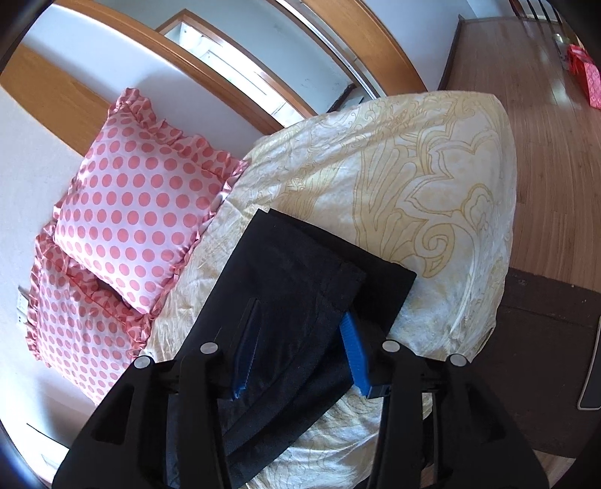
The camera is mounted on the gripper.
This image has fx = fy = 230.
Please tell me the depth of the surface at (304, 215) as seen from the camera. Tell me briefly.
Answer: Its depth is about 8.1 inches.
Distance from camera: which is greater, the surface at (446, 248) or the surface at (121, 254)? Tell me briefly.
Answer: Probably the surface at (121, 254).
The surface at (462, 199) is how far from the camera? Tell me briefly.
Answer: Somewhere near 4.1 inches.
